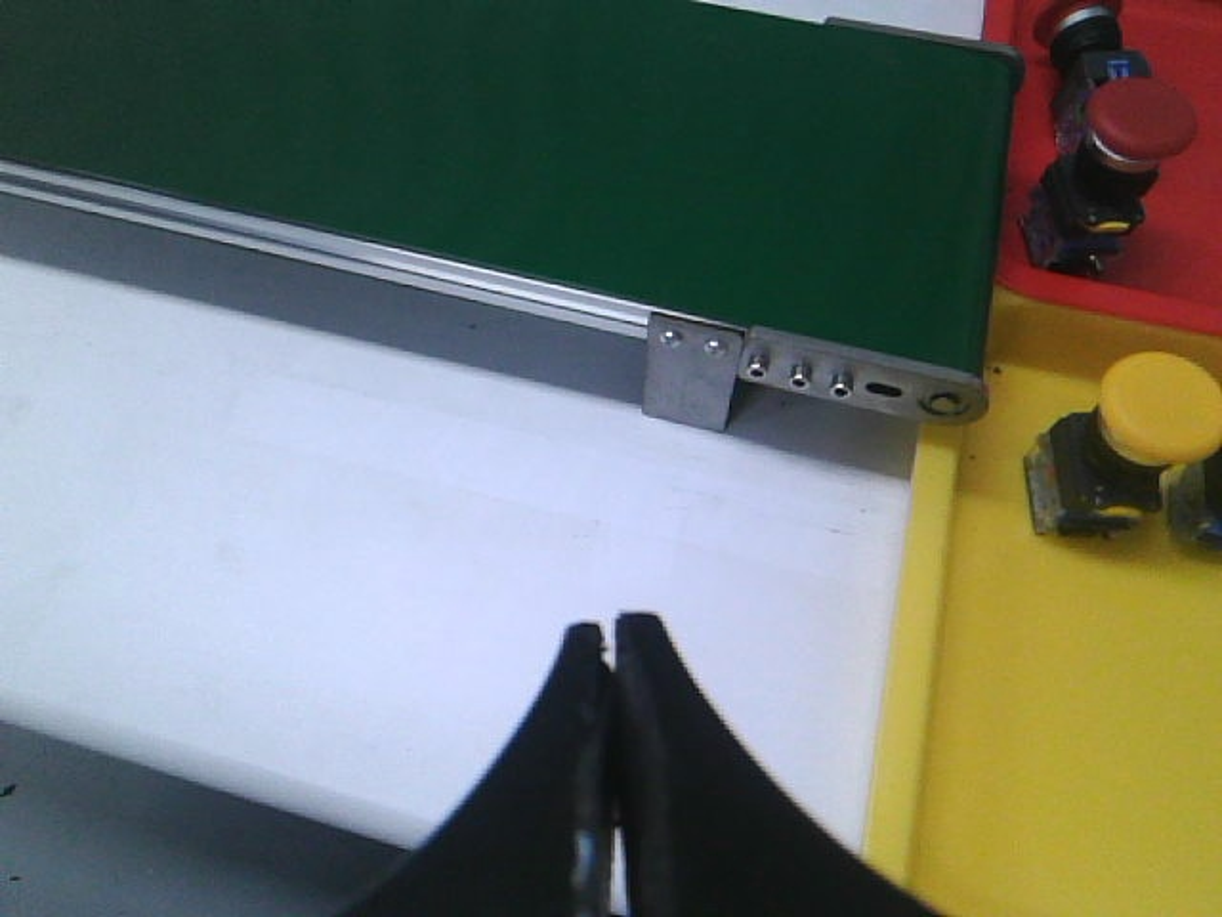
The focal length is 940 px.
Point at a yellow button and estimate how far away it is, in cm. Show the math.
Location: (1163, 405)
Opposite edges: (1159, 352), (1159, 465)
Size in the image = 465 - 352 = 113 px
Actual size ≈ 3.7 cm
Distance = focal length * actual size / size in the image = 940 * 3.7 / 113 = 30.8 cm
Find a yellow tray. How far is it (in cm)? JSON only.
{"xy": [1012, 767], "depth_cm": 31.3}
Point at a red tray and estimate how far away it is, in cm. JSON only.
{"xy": [1146, 287], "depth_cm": 39.9}
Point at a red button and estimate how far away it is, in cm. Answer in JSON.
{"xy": [1140, 119], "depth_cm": 34.2}
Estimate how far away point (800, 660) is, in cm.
33.2
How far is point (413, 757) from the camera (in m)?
0.32
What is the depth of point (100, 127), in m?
0.36
